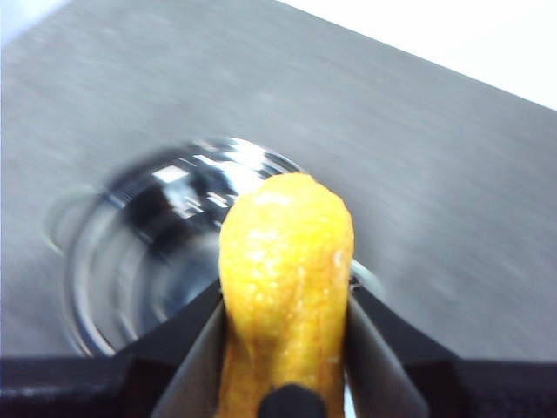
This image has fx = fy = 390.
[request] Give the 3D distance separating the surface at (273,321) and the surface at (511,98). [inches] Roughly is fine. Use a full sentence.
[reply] Going straight from the surface at (273,321) to the surface at (511,98) covers 25 in.
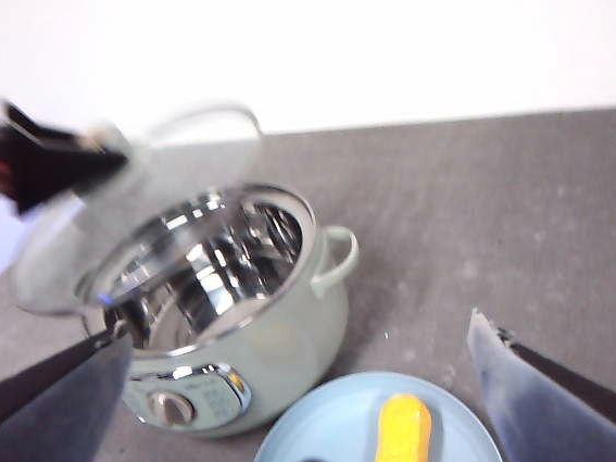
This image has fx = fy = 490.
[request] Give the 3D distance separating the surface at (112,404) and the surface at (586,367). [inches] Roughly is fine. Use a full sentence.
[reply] Going straight from the surface at (112,404) to the surface at (586,367) covers 16 in.
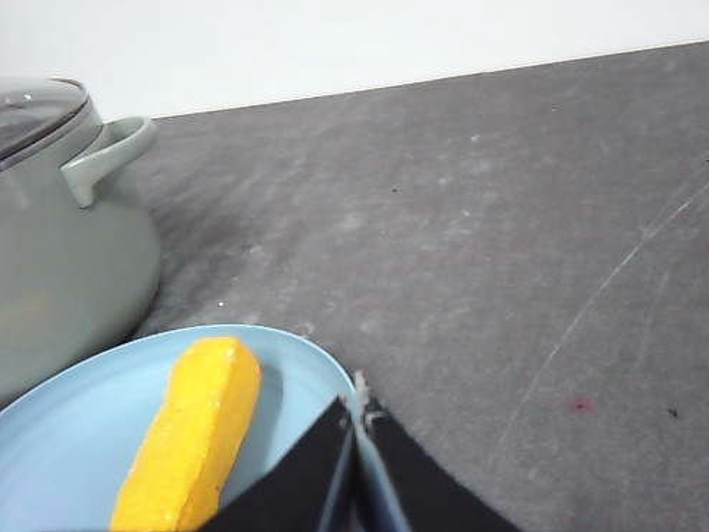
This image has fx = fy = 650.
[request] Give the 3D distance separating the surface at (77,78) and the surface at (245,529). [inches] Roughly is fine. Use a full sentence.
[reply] Going straight from the surface at (77,78) to the surface at (245,529) covers 35 in.
